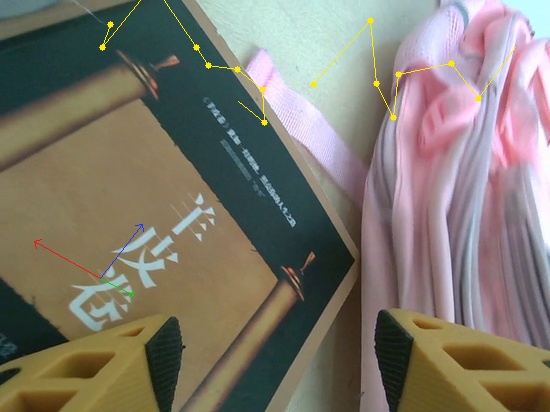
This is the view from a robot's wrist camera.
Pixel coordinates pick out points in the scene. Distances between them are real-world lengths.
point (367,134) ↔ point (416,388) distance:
16.2 cm
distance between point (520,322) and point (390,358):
8.2 cm
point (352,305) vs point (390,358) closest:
Point (390,358)
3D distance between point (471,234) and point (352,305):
6.5 cm
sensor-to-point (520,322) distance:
13.0 cm
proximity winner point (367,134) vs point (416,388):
Point (416,388)
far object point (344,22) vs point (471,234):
Point (344,22)
